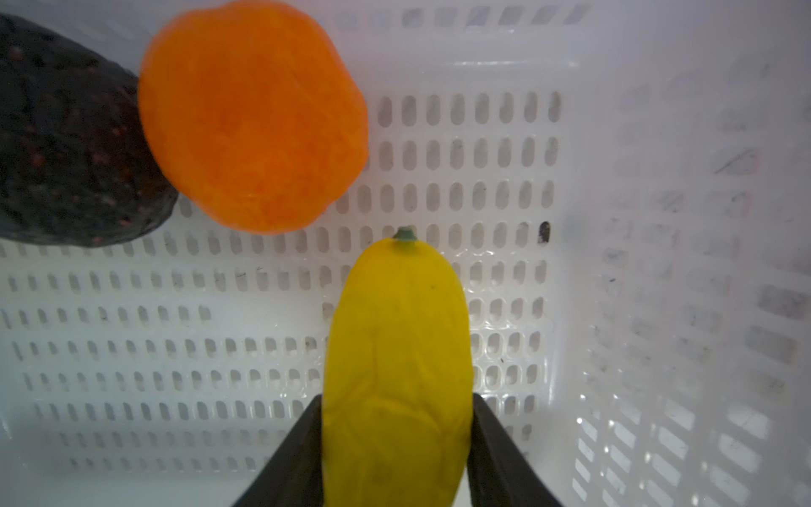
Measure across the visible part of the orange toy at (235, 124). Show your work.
Physical span ≈ 5.5 cm
Edges: (160, 168), (343, 63)
Apparent span = √((343 - 160)² + (168 - 63)²) = 211 px
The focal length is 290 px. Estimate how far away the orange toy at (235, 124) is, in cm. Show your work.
Depth = focal length × physical span / apparent span = 290 × 5.5 / 211 = 7.6 cm
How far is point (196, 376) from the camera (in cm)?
14.0
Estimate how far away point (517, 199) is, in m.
0.120
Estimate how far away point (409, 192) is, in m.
0.119
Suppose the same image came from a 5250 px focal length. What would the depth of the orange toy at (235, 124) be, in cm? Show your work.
Depth = focal length × physical span / apparent span = 5250 × 5.5 / 211 = 136.8 cm
